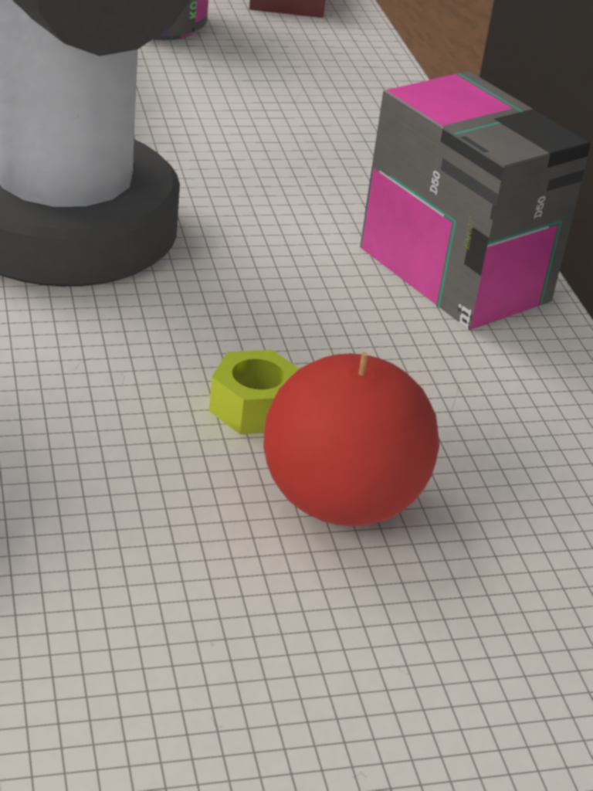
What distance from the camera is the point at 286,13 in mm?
1100

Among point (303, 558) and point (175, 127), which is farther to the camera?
point (175, 127)

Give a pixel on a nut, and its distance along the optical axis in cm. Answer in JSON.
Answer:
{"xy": [248, 388], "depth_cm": 67.8}

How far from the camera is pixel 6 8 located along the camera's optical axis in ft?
2.339

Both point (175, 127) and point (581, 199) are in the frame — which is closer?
point (175, 127)

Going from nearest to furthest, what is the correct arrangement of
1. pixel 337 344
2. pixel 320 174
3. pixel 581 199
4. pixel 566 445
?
1. pixel 566 445
2. pixel 337 344
3. pixel 320 174
4. pixel 581 199

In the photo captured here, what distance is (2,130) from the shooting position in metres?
0.754

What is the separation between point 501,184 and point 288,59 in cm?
35.3

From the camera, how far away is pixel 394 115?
774 mm

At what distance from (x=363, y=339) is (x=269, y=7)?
43.2 centimetres

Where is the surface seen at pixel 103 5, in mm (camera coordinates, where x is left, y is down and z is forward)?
(90, -183, 689)

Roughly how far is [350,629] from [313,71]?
539 millimetres

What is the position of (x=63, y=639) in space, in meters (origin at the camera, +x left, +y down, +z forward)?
(0.090, 0.094, 0.567)

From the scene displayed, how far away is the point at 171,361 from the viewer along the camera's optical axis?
0.724 m

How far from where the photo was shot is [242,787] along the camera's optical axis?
52.0 centimetres

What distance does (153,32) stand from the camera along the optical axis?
2.347ft

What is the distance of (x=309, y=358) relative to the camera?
739 millimetres

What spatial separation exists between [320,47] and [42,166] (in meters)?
0.364
